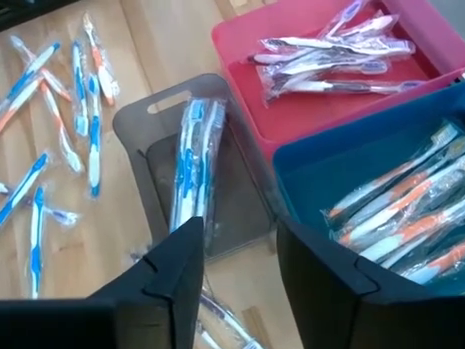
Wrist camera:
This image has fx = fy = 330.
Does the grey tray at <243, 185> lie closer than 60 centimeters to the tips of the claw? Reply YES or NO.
YES
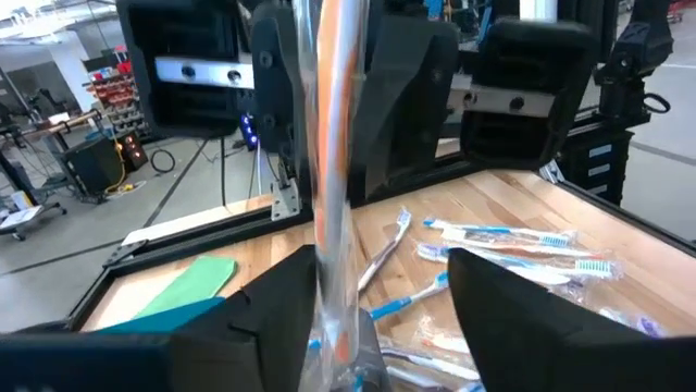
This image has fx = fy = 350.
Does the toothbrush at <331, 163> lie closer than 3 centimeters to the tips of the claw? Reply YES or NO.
NO
